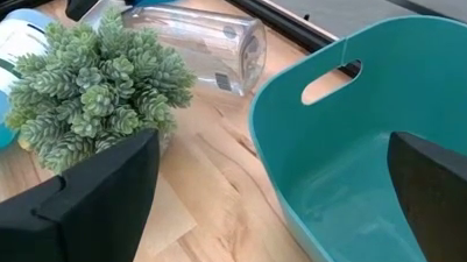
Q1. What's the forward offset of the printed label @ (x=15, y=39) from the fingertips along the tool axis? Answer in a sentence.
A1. The forward distance from the fingertips along the approach axis to the printed label @ (x=15, y=39) is 0.315 m.

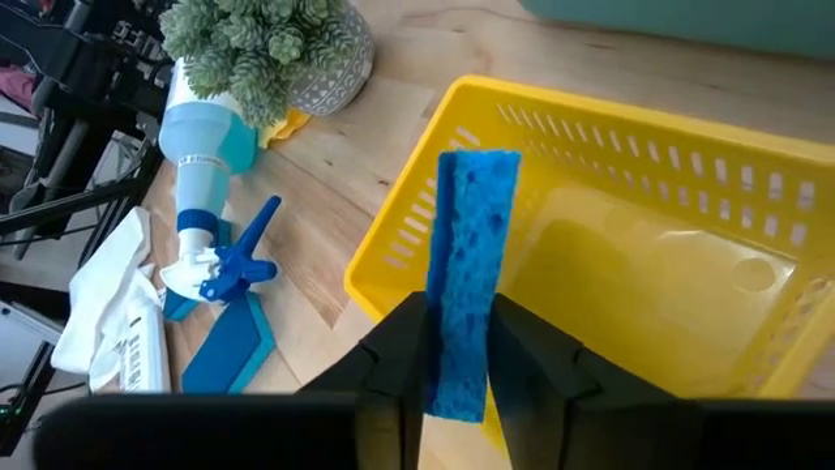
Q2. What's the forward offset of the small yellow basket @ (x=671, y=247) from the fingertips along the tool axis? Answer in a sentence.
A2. The forward distance from the fingertips along the approach axis to the small yellow basket @ (x=671, y=247) is 0.063 m.

